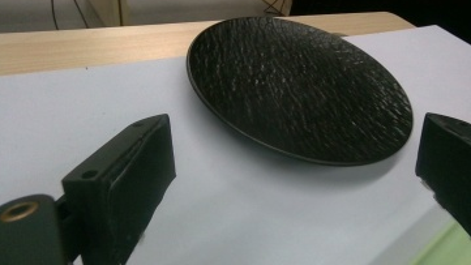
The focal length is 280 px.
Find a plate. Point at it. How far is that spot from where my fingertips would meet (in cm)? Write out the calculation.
Where the fingertips would meet: pixel (291, 127), depth ≈ 11.4 cm
Plate: pixel (298, 85), depth ≈ 26.7 cm
Ahead = object depth − fingertip depth = 26.7 − 11.4 = 15.3 cm
Right of the fingertips ≈ 1.9 cm
Down from the fingertips ≈ -2.9 cm
Distance = √(ahead² + right² + down²) = √(15.3² + 1.9² + (-2.9)²) = 15.7 cm
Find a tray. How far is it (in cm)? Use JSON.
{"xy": [467, 248], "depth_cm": 18.4}
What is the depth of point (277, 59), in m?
0.29
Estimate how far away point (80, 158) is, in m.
0.17
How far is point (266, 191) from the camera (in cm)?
18.4
